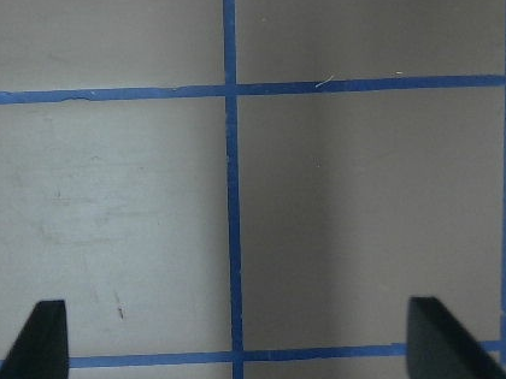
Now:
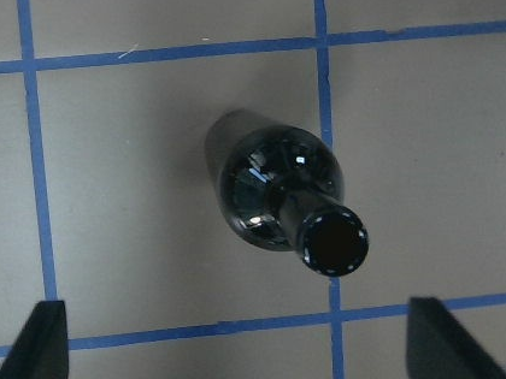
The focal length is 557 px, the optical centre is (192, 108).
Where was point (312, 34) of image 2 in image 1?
[502, 72]
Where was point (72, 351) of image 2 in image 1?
[251, 362]
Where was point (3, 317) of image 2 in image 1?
[188, 326]
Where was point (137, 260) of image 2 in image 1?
[319, 280]
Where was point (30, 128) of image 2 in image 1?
[228, 149]
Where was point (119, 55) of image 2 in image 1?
[316, 85]
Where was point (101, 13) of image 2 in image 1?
[302, 44]
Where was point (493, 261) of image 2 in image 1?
out of view
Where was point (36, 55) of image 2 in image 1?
[238, 81]
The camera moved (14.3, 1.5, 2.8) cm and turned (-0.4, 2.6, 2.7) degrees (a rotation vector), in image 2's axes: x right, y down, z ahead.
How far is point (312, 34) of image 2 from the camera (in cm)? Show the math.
Same point in image 1: (502, 72)
Lens distortion: small
With the camera's turn undone = (502, 72) rotated by (0.4, -2.6, -2.7) degrees = (468, 55)
Disparity in x = 468 - 312 = 156 px
Pixels from centre = 468 - 192 = 276 px
Depth = (focal length * move right - pixels from centre * move ahead) / disparity = (557 * 14.3 - 276 * 2.8) / 156 = (7965.1 - 772.8) / 156 = 7192.3 / 156 = 46.1 cm
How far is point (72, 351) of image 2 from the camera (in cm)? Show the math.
Same point in image 1: (251, 362)
Lens distortion: small
With the camera's turn undone = (251, 362) rotated by (0.4, -2.6, -2.7) degrees = (237, 354)
Disparity in x = 237 - 72 = 165 px
Pixels from centre = 237 - 192 = 45 px
Depth = (focal length * move right - pixels from centre * move ahead) / disparity = (557 * 14.3 - 45 * 2.8) / 165 = (7965.1 - 126) / 165 = 7839.1 / 165 = 47.5 cm
